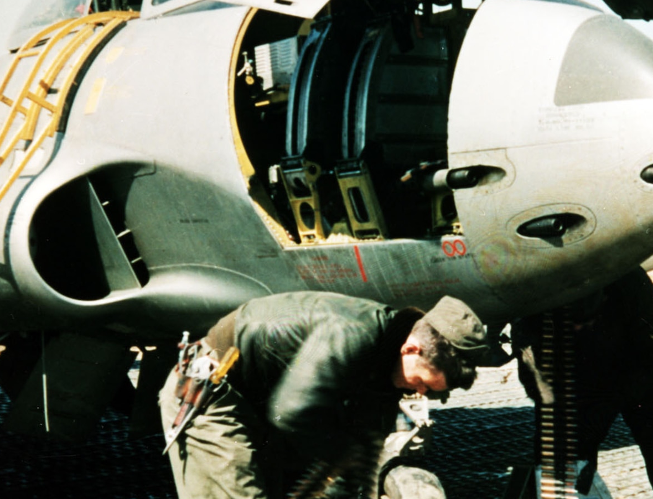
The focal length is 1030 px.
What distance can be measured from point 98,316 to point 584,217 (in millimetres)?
2881

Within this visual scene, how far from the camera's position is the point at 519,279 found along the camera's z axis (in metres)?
4.60

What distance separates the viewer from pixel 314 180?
5.22 metres

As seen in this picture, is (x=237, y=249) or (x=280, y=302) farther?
(x=237, y=249)

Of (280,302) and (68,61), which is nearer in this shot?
(280,302)

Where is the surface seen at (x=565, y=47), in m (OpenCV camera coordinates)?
(1.01, -0.86, 4.33)

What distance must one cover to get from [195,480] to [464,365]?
1.06m

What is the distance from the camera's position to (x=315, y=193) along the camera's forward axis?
5250 mm

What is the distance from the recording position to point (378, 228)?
5092mm

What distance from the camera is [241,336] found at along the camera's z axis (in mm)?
3789

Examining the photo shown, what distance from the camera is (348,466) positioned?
3.84 m

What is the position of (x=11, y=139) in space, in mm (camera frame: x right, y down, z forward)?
(-1914, -667, 6508)

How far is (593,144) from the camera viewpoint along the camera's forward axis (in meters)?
4.20

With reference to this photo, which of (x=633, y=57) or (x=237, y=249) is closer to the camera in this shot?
(x=633, y=57)

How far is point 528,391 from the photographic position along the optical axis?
17.0ft

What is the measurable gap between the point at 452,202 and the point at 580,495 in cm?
159

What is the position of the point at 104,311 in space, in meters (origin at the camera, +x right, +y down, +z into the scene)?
(-1.23, 0.35, 5.85)

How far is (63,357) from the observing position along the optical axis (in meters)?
6.56

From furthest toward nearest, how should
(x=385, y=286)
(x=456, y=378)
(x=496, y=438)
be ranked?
(x=496, y=438) → (x=385, y=286) → (x=456, y=378)

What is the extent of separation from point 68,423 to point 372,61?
123 inches

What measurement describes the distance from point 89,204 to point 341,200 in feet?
4.87

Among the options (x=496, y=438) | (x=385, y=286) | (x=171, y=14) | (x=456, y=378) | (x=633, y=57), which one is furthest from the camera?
(x=496, y=438)

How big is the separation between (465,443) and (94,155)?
4090 millimetres
